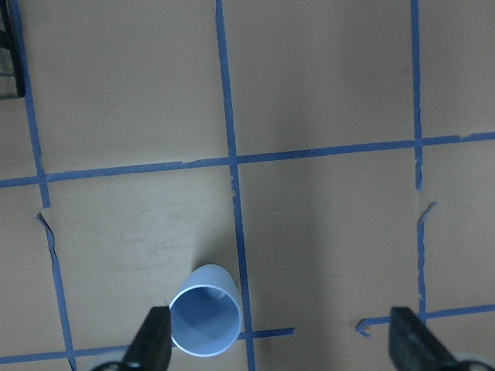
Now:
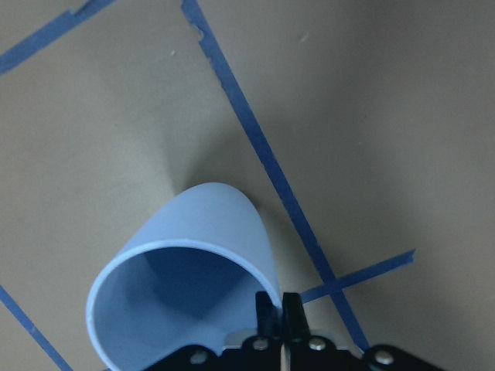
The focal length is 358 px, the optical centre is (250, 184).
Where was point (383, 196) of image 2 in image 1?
[288, 295]
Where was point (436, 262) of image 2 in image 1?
[303, 338]
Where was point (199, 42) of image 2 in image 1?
[232, 197]
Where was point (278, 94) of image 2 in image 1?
[257, 231]
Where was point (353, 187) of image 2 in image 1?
[276, 286]
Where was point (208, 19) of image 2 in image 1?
[240, 189]
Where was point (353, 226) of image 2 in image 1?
[270, 306]
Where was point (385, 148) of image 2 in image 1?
[296, 272]
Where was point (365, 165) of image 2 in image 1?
[285, 277]
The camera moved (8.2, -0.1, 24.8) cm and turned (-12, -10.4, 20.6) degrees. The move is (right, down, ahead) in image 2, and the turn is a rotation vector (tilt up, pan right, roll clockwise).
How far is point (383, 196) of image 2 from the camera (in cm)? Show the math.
Match in image 1: (288, 295)
Lens distortion: small
Corrected for the turn = (288, 295) rotated by (12, 10.4, -20.6) degrees = (376, 189)
Parallax in x = 376 - 383 = -7 px, too small to triangulate
Depth by eye ≈ 24.9 cm
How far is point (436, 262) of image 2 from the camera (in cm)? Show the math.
Match in image 1: (303, 338)
Lens distortion: small
Corrected for the turn = (303, 338) rotated by (12, 10.4, -20.6) degrees = (404, 223)
Parallax in y = 223 - 262 = -39 px
Pixels from centre = 223 - 184 = 39 px
Depth = (focal length * move down - pixels from centre * move ahead) / parallax = (358 * (-0.1) - 39 * 24.8) / (-39) = (-35.8 - 967.2) / (-39) = -1003 / (-39) = 25.7 cm
